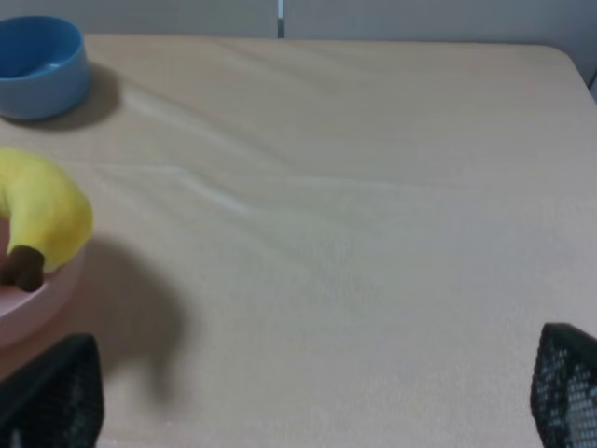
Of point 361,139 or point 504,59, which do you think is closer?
point 361,139

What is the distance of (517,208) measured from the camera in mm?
509

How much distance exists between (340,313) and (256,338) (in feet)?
0.22

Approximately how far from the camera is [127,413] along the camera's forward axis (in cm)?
37.7

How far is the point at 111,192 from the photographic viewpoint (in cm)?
50.2

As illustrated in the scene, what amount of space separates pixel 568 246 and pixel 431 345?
0.16 metres

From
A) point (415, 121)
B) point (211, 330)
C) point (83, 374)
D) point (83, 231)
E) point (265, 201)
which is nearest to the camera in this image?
point (83, 374)

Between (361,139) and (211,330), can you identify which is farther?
(361,139)

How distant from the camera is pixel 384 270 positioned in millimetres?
459

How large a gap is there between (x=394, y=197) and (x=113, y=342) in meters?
0.26

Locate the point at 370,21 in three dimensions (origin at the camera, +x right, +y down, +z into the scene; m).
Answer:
(0.080, -0.233, 0.653)

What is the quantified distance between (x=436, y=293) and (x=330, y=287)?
0.08m

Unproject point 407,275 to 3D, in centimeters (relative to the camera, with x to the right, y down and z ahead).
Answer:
(8.6, 4.1, 45.6)

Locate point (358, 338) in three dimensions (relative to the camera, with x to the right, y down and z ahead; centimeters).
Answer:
(4.3, 8.3, 41.8)

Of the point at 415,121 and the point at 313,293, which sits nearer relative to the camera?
the point at 313,293

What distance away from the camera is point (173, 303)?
431 mm

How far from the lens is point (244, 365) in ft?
1.32

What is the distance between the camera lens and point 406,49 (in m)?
0.66

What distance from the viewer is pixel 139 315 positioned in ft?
1.39

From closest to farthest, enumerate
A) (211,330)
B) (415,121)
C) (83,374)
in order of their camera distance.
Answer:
1. (83,374)
2. (211,330)
3. (415,121)

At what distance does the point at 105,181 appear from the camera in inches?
20.07

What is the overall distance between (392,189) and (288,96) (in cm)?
16.3

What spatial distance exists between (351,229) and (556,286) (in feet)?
0.55
